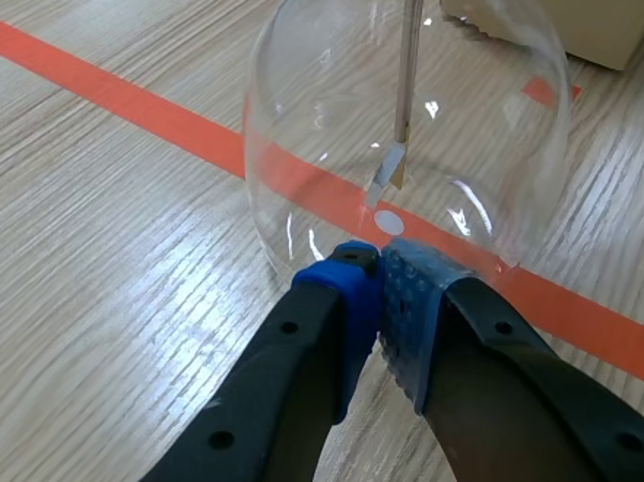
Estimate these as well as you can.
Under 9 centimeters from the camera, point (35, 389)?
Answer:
Nope.
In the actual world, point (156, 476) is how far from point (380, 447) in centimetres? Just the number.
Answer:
10.3
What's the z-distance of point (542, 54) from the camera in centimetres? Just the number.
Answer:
14.6
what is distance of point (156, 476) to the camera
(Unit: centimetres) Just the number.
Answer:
7.0
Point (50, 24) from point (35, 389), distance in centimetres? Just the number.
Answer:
21.1
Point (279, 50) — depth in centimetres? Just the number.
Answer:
14.3
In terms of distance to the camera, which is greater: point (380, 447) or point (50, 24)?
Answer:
point (50, 24)
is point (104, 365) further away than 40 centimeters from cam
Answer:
Nope.
